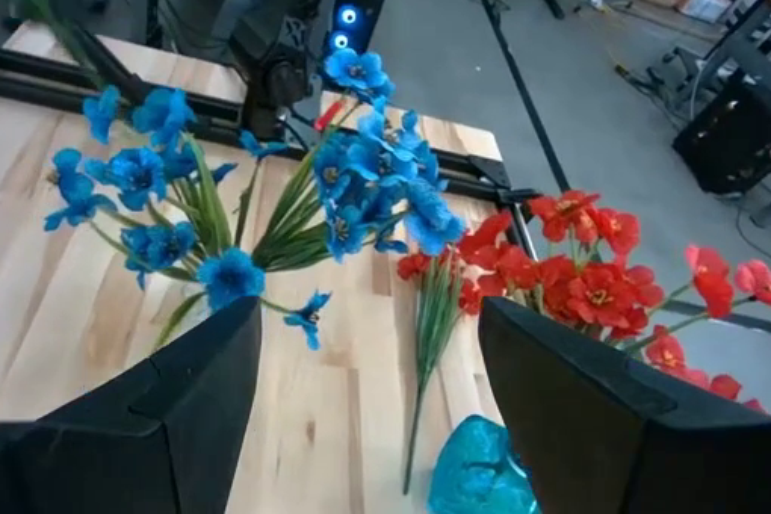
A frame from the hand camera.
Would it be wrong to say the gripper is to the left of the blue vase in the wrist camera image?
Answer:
No
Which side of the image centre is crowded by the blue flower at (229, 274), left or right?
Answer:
Left
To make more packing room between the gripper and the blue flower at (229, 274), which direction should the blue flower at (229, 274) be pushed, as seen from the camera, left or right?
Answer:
Left
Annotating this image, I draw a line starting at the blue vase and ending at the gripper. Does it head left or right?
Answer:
Left
